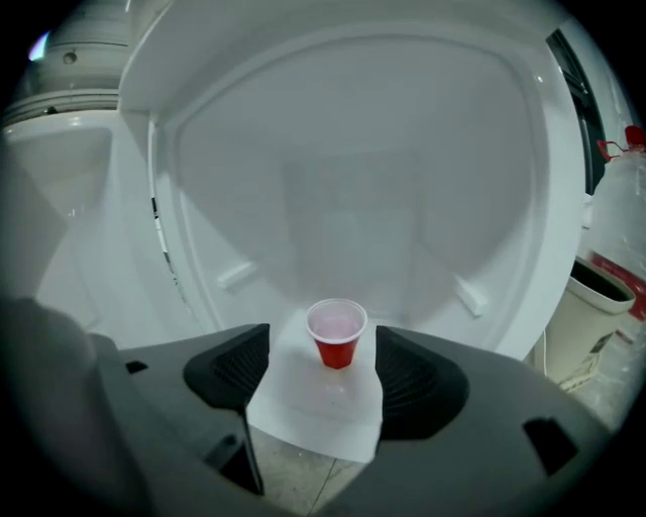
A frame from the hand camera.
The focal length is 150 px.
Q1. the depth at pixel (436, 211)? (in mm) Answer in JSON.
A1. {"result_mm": 148}

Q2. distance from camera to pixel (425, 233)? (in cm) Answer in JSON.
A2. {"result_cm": 17.1}

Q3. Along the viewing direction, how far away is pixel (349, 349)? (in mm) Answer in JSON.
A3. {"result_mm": 152}

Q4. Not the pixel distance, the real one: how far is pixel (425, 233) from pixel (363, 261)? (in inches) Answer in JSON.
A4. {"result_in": 3.7}

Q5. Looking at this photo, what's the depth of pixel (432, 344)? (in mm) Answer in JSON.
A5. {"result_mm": 53}

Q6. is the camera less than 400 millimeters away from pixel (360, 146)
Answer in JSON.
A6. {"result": true}

